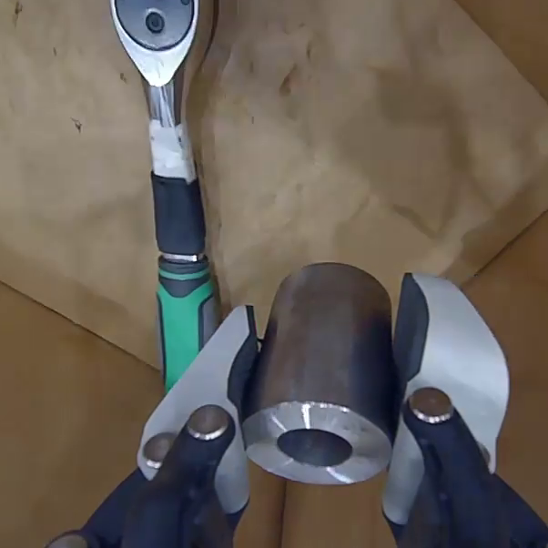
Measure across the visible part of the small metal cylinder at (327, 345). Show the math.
Physical size: about 5.6 cm
Opposite edges: (312, 482), (337, 264)
Size in the image = sqrt((337 - 312)^2 + (482 - 264)^2) = 219 px
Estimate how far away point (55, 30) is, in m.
0.159
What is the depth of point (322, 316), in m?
0.111
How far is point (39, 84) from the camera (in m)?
0.168
